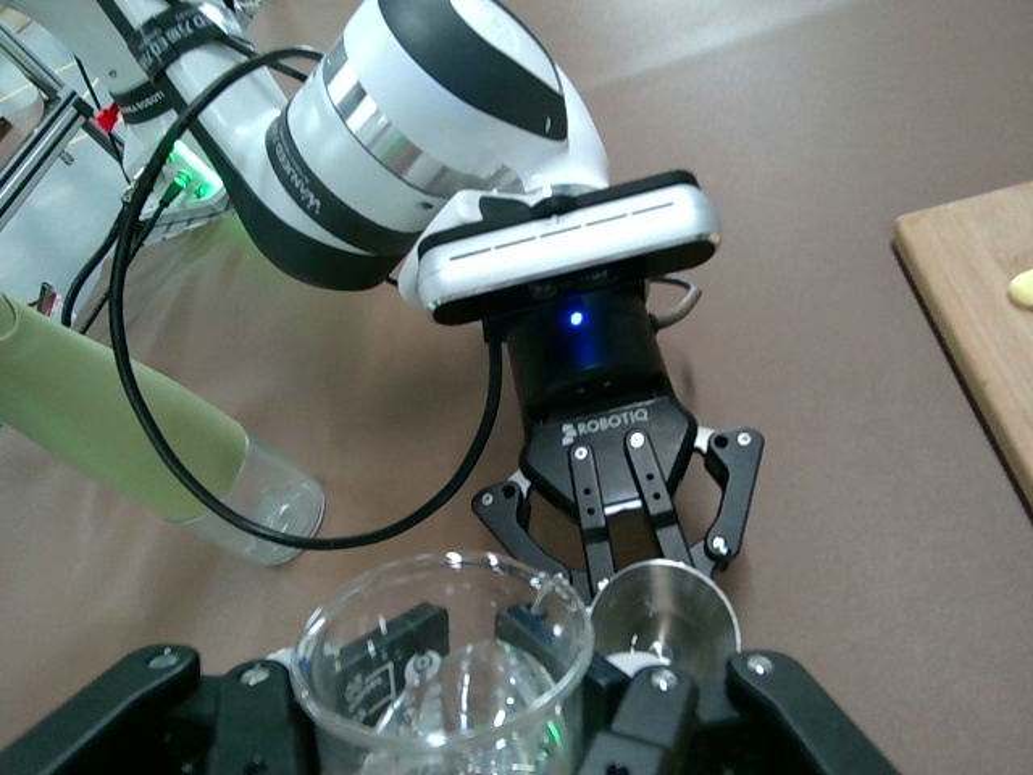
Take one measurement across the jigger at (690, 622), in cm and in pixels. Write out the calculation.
Physical size ≈ 4.6 cm
Endpoints: (598, 595), (740, 637)
Apparent size = √((740 - 598)² + (637 - 595)²) = 148 px
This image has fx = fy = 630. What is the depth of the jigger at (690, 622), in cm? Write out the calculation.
Distance = focal length · physical size / apparent size = 630 · 4.6 / 148 = 19.6 cm
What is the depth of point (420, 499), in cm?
42.5
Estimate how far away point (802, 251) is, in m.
0.421
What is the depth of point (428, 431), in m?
0.456
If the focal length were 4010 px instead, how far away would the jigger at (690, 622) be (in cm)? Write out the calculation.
Distance = focal length · physical size / apparent size = 4010 · 4.6 / 148 = 124.6 cm
